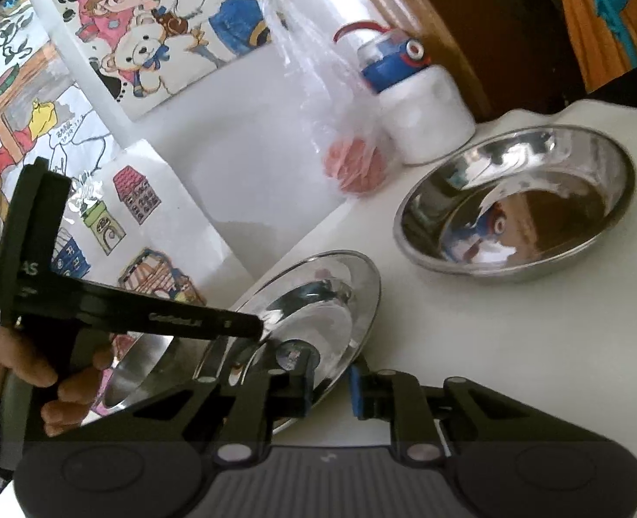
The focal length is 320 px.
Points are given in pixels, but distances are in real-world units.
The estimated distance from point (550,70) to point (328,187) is 480 millimetres.
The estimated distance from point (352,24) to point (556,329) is 393 millimetres.
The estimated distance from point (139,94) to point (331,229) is 279 millimetres.
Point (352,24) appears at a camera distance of 323 millimetres.
